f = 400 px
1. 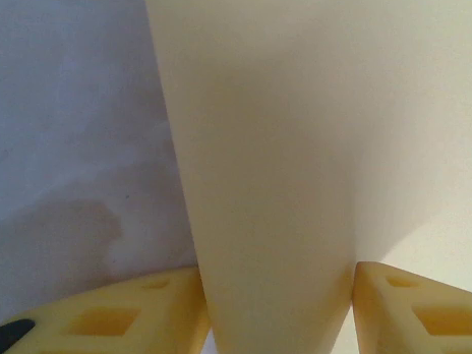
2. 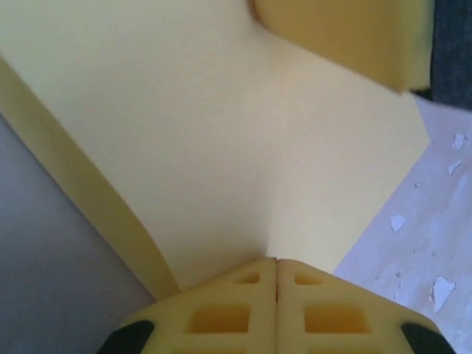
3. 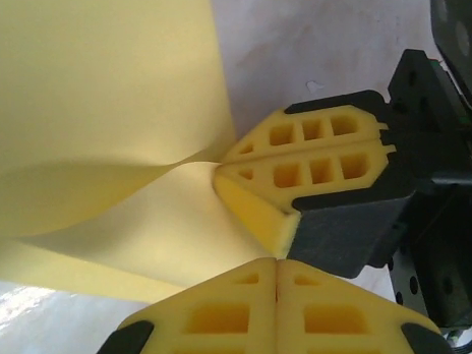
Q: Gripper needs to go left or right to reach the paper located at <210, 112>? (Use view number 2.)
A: left
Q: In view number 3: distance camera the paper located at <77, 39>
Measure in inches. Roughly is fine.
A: 5
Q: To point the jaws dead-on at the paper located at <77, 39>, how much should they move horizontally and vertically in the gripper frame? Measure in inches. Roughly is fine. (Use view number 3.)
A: 2 left, 2 up
